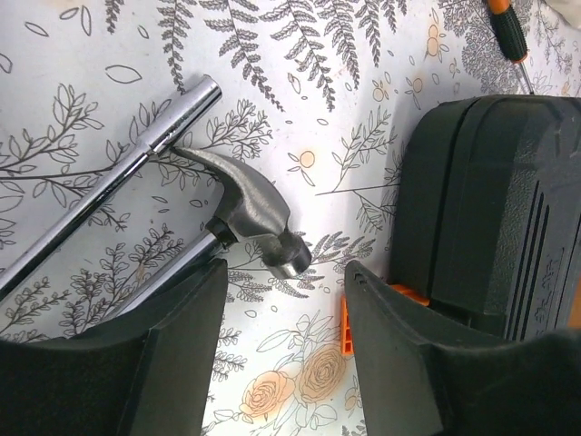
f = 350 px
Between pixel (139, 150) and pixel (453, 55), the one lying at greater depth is pixel (453, 55).
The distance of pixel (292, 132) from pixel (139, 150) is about 66mm.
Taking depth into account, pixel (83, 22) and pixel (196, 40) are 35mm apart.
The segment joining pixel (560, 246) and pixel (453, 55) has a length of 132mm.
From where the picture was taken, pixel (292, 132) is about 156mm away.
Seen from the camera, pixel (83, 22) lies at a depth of 104mm.
